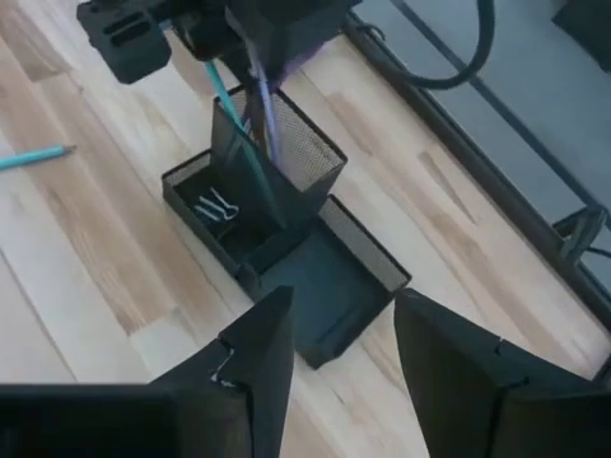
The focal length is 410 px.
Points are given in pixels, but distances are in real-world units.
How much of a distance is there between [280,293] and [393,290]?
30.3cm

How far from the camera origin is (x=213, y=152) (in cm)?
36.5

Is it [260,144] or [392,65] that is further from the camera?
[392,65]

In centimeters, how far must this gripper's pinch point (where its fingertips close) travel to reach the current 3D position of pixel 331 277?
27.4

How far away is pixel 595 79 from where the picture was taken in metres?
2.232

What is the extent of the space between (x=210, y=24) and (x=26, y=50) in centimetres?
27.1

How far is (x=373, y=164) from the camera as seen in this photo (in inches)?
17.87

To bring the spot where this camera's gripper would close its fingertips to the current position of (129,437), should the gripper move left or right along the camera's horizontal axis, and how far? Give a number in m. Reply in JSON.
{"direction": "left", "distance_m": 0.026}

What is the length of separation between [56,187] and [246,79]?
194 millimetres

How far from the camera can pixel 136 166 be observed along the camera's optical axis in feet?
1.250

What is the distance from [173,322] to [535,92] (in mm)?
2258

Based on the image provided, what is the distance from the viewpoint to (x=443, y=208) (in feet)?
1.489

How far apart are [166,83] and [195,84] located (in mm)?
30

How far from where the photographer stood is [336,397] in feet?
1.114

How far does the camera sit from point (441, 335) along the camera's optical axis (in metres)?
0.077

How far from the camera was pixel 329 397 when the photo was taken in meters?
0.338

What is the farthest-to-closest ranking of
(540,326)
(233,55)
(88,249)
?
(540,326)
(88,249)
(233,55)

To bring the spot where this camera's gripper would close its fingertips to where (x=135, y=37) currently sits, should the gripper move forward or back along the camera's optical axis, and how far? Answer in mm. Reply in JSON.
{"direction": "forward", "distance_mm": 119}

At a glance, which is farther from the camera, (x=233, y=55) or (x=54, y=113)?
(x=54, y=113)

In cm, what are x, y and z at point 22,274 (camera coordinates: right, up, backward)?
(-22.0, -3.5, -31.8)

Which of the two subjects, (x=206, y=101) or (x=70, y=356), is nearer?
(x=70, y=356)

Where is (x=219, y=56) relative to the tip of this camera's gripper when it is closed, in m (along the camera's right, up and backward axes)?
(-0.069, 0.136, -0.170)

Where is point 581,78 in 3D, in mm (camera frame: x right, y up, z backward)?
(1488, 814, -2205)

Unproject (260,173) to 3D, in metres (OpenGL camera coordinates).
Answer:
(-0.037, 0.045, -0.339)

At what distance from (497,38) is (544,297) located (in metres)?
2.165

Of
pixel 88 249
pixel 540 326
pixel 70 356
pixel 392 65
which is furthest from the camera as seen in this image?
pixel 392 65

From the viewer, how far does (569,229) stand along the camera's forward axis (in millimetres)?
457
